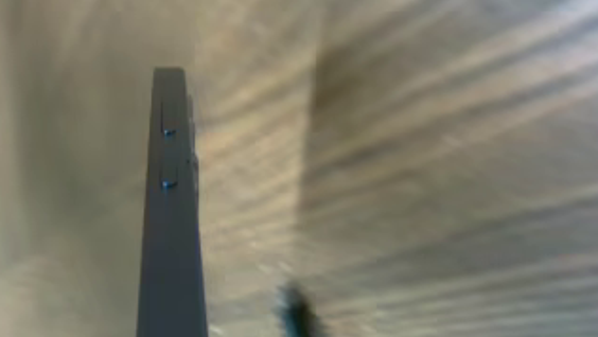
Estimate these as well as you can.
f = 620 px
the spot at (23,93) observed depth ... 36 centimetres
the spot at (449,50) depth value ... 18 centimetres
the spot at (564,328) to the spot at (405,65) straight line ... 8 centimetres
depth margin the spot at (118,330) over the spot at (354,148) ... 15 centimetres
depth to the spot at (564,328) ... 17 centimetres
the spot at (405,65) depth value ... 18 centimetres
